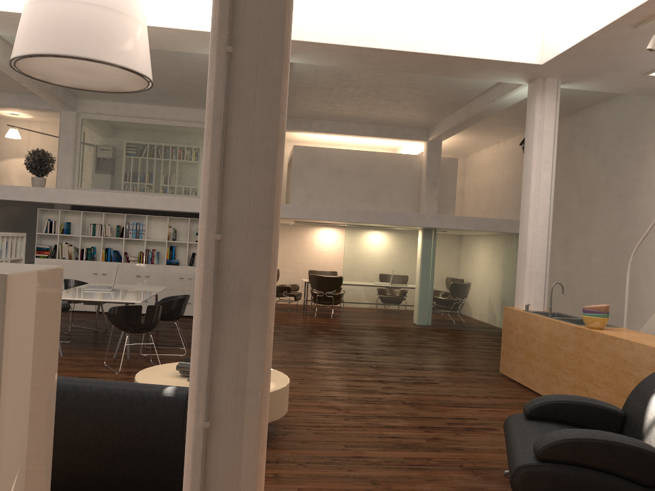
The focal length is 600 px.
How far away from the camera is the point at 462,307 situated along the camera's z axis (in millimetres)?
15884

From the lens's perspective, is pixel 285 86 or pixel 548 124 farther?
pixel 548 124

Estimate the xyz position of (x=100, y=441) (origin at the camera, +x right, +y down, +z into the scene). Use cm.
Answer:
(-137, 118, 362)

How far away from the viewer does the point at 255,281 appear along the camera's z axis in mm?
3074

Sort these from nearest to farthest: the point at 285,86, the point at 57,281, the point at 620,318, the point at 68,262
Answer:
the point at 57,281
the point at 285,86
the point at 620,318
the point at 68,262

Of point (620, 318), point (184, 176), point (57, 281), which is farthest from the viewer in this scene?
point (184, 176)

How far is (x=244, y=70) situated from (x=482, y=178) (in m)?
16.7

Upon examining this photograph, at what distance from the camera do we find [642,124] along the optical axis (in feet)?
36.5

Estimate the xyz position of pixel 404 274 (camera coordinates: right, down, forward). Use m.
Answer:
(2.00, 0.77, 15.68)

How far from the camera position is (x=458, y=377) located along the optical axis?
985 cm

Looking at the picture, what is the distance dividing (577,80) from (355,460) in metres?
7.40

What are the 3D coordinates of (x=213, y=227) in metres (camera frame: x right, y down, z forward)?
(-0.58, -0.09, 3.05)

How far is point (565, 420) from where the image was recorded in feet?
17.4

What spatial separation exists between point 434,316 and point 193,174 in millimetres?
7317

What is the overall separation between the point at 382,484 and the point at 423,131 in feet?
40.4

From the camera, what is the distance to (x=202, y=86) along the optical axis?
13.1m

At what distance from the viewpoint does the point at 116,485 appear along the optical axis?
3770mm

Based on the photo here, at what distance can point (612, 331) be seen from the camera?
7699 millimetres

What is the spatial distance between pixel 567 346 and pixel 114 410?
256 inches

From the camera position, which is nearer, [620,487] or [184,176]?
[620,487]

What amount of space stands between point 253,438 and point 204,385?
374 mm

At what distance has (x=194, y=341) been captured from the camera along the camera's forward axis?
306 cm

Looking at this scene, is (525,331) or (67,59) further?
(525,331)
